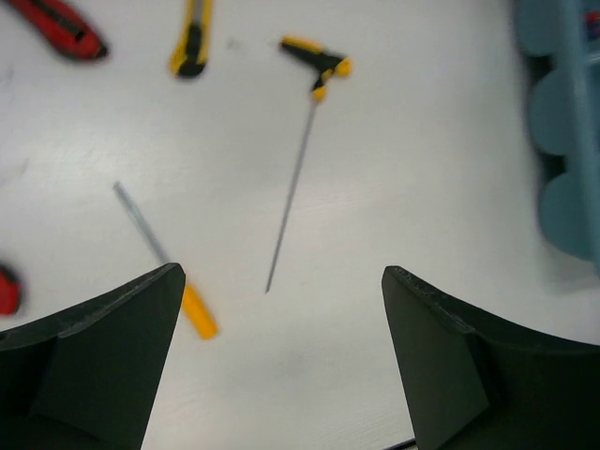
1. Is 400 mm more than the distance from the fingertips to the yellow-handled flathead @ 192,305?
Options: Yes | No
Yes
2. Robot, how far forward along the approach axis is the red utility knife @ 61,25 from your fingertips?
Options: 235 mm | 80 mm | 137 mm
235 mm
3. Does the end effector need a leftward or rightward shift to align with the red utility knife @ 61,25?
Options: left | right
left
